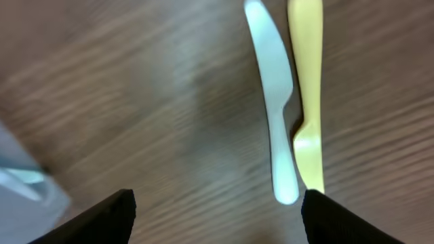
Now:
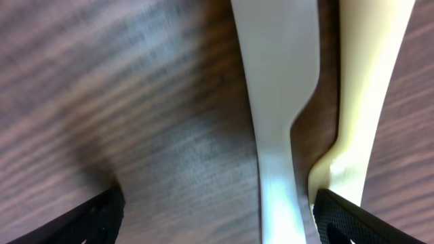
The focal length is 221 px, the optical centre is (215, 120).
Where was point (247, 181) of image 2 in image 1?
[262, 139]
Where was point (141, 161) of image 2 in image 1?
[213, 127]
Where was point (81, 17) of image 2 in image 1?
[201, 65]
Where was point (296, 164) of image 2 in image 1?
[287, 131]
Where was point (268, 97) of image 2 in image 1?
[272, 97]
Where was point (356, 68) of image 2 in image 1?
[308, 84]
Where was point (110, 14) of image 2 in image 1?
[212, 64]
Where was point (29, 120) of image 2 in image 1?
[169, 105]
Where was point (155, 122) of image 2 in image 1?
[223, 107]
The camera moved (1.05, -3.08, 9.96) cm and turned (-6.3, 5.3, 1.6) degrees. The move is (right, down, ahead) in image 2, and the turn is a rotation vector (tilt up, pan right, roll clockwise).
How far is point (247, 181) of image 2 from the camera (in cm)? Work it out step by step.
Same point in image 1: (262, 139)
Lens distortion: small
Without the rotation = (262, 139) rotated by (6.3, -5.3, -1.6) degrees = (241, 114)
Shift in y = 114 - 181 = -67 px
Pixels from centre = 114 - 120 = -6 px
Depth = (focal length * move down - pixels from centre * move ahead) / shift = (221 * (-3.08) - (-6) * 9.96) / (-67) = (-680.68 - (-59.76)) / (-67) = -620.92 / (-67) = 9.3 cm
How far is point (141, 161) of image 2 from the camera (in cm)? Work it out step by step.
Same point in image 1: (213, 127)
Lens distortion: small
Without the rotation = (213, 127) rotated by (6.3, -5.3, -1.6) degrees = (192, 103)
Shift in y = 103 - 161 = -58 px
Pixels from centre = 103 - 120 = -17 px
Depth = (focal length * move down - pixels from centre * move ahead) / shift = (221 * (-3.08) - (-17) * 9.96) / (-58) = (-680.68 - (-169.32)) / (-58) = -511.36 / (-58) = 8.8 cm
